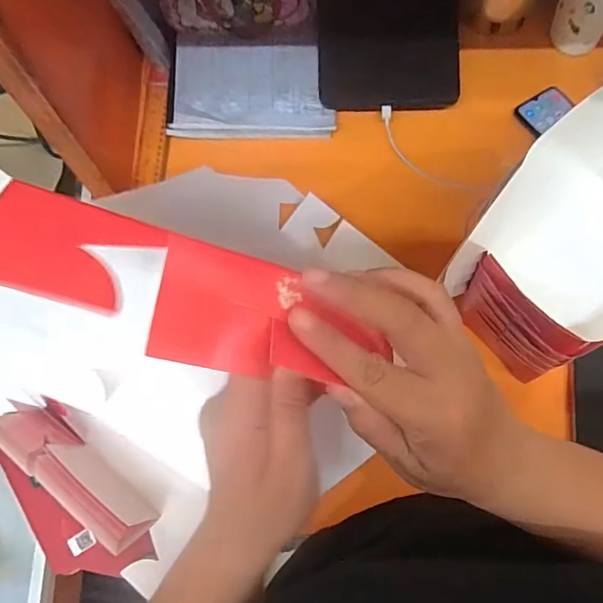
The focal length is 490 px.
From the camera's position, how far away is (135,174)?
667 millimetres

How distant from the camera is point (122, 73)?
2.245 ft

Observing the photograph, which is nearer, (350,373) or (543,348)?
(350,373)

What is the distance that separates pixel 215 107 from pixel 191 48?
0.085 metres

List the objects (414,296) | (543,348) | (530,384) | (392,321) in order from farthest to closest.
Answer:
(530,384) > (543,348) > (414,296) > (392,321)

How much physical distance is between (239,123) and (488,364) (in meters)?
0.439

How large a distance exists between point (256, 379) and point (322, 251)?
38.7cm

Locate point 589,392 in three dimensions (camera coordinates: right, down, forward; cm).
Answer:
(37.1, 11.7, 57.7)

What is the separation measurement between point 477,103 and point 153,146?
1.351 feet

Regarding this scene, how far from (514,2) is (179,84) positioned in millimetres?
450

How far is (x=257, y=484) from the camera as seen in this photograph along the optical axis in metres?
0.221

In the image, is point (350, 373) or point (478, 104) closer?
point (350, 373)

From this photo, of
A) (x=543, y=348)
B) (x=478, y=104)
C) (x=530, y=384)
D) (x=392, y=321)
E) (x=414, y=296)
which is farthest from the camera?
(x=478, y=104)

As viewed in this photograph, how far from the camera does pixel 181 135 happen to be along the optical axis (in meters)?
0.679

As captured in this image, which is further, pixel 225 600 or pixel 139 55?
pixel 139 55

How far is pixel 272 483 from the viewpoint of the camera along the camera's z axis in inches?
8.73

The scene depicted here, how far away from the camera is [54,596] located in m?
0.509

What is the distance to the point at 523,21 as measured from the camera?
702mm

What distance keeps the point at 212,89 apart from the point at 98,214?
53.0 centimetres

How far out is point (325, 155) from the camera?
663mm

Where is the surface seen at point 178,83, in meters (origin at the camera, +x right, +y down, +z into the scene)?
(-0.148, -0.267, 0.695)

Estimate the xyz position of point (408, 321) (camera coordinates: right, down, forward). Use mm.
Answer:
(49, 10, 216)

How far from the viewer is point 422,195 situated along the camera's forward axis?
628 millimetres
